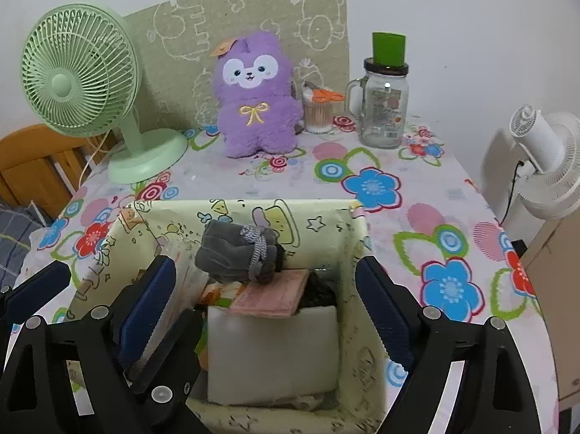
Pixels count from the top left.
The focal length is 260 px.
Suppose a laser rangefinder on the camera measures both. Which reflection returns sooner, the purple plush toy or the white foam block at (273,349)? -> The white foam block.
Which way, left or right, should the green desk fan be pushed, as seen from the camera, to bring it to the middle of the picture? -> Right.
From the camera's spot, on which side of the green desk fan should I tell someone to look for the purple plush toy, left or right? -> Right.
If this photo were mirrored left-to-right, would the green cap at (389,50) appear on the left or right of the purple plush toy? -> Left.
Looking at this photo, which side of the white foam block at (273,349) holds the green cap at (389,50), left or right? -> Right.
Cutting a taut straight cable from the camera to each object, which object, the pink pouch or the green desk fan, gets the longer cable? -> The green desk fan.
